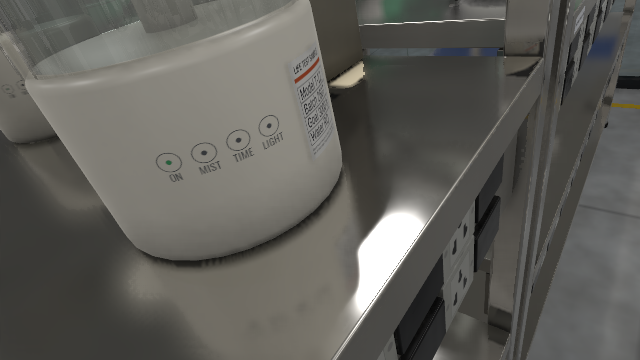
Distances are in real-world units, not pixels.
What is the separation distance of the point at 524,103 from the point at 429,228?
19.7 cm

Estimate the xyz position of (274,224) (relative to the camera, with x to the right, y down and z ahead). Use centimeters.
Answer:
(-2.7, 2.6, 21.8)

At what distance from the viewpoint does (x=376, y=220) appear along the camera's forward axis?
0.726 ft

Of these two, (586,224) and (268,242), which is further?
(586,224)

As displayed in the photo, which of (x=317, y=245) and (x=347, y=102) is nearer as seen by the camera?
(x=317, y=245)

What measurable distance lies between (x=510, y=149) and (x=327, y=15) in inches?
9.74

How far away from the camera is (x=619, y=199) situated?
158.9 centimetres

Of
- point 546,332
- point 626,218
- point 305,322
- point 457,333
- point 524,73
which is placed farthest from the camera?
point 626,218

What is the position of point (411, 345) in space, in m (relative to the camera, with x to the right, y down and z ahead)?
(0.067, 0.121, 0.272)

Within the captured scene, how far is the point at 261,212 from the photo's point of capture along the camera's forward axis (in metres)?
0.21

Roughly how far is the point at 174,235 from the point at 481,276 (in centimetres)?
122.9

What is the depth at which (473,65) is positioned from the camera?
0.38 meters

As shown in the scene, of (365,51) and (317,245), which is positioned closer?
(317,245)

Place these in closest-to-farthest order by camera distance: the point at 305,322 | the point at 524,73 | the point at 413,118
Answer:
the point at 305,322
the point at 413,118
the point at 524,73

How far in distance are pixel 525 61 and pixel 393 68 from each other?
0.13m

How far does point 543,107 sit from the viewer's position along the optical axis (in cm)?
41.2

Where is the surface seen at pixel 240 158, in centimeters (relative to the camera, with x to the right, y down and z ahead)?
(-4.0, -1.1, 19.0)

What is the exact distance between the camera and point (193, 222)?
203 mm

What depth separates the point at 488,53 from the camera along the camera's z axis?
5.381 feet

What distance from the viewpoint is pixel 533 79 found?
342mm

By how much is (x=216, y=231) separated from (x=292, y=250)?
0.04m

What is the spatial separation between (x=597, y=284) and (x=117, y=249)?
1.55m

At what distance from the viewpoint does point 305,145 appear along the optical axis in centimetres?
21.5
